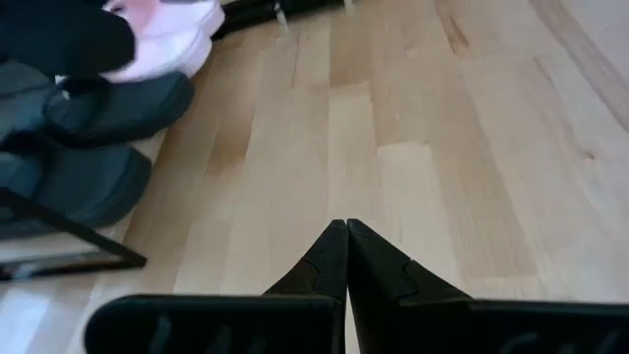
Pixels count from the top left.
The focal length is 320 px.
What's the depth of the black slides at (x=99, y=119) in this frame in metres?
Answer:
0.35
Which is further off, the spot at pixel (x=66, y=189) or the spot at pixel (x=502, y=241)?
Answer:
spot at pixel (x=66, y=189)
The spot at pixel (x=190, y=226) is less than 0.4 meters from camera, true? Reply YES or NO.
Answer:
YES
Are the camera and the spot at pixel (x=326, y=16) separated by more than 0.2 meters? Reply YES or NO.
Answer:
YES
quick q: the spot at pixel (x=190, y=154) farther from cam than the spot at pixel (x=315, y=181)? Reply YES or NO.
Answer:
YES
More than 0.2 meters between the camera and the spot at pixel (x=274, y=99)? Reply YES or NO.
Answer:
YES
